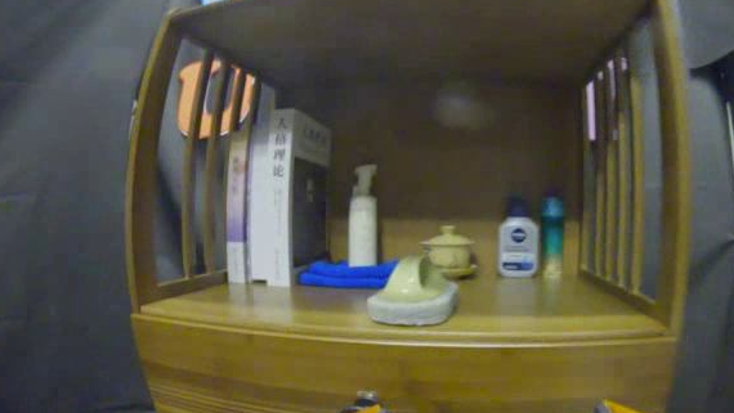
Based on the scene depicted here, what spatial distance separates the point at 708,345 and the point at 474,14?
93.0 centimetres

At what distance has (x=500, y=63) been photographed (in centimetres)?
56.7

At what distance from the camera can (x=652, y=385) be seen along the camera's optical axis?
10.13 inches

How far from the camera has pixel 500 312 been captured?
1.260ft

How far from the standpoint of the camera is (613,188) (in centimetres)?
44.5

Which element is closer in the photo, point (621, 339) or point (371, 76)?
point (621, 339)

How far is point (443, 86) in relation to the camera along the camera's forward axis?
2.213 feet

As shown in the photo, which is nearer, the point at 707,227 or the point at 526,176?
the point at 526,176

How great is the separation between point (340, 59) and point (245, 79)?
6.24 inches

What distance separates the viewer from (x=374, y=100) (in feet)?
2.308

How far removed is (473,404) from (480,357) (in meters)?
0.051

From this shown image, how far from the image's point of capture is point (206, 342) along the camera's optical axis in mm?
366

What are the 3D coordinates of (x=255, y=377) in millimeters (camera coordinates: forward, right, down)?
(351, -116, 175)

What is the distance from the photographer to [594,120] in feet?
1.781

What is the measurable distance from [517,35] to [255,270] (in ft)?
1.632

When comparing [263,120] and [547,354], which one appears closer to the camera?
[547,354]

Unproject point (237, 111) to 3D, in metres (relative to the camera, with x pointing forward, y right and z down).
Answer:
(0.607, -0.209, -0.169)
